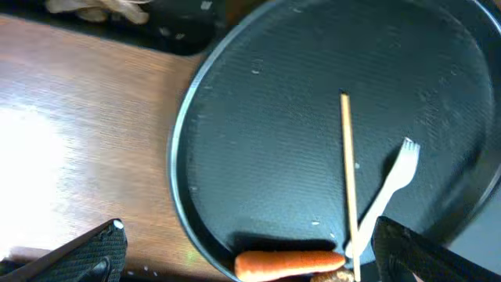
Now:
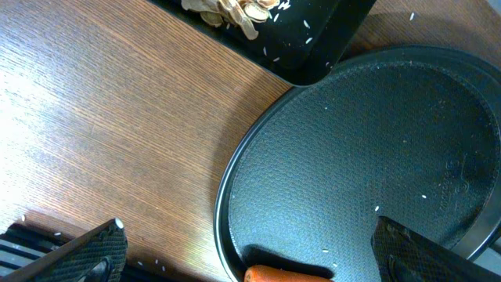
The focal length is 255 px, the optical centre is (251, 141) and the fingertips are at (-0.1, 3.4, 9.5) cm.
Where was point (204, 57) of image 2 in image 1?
[108, 57]
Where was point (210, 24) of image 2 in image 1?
[92, 21]
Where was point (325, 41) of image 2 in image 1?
[221, 1]
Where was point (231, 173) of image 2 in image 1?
[179, 165]
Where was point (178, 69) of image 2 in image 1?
[86, 76]
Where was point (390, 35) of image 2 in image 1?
out of view
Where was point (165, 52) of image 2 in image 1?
[66, 63]
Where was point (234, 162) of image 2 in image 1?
[176, 153]
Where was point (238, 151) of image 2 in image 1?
[175, 141]
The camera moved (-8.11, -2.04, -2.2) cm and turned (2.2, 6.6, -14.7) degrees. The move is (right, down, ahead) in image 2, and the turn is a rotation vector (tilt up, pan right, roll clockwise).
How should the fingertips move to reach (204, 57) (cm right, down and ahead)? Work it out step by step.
Match in image 1: (108, 57)
Lens distortion: small
Without the rotation = (108, 57) rotated by (-2.2, -6.6, 14.7) degrees = (97, 23)
Disparity in x = 97 - 204 = -107 px
Pixels from centre = 97 - 251 = -154 px
Depth = (focal length · move right - pixels from centre · move ahead) / disparity = (255 · (-8.11) - (-154) · (-2.2)) / (-107) = (-2068.05 - 338.8) / (-107) = -2406.85 / (-107) = 22.5 cm
Right of the camera = (x - centre x) · depth / focal length = (204 - 251) · 22.5 / 255 = -4.1 cm
Down from the camera = (y - centre y) · depth / focal length = (57 - 141) · 22.5 / 255 = -7.4 cm
Offset = (right, down, depth) - fingertips = (-4.1, -7.4, 22.5) - (-0.1, 3.4, 9.5) = (-4.0, -10.8, 13.0) cm
Between the fingers? no
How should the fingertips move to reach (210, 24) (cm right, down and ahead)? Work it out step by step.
Match in image 1: (92, 21)
Lens distortion: small
Without the rotation = (92, 21) rotated by (-2.2, -6.6, 14.7) degrees = (90, -18)
Disparity in x = 90 - 210 = -120 px
Pixels from centre = 90 - 251 = -161 px
Depth = (focal length · move right - pixels from centre · move ahead) / disparity = (255 · (-8.11) - (-161) · (-2.2)) / (-120) = (-2068.05 - 354.2) / (-120) = -2422.25 / (-120) = 20.2 cm
Right of the camera = (x - centre x) · depth / focal length = (210 - 251) · 20.2 / 255 = -3.2 cm
Down from the camera = (y - centre y) · depth / focal length = (24 - 141) · 20.2 / 255 = -9.3 cm
Offset = (right, down, depth) - fingertips = (-3.2, -9.3, 20.2) - (-0.1, 3.4, 9.5) = (-3.1, -12.7, 10.7) cm
Between the fingers? no
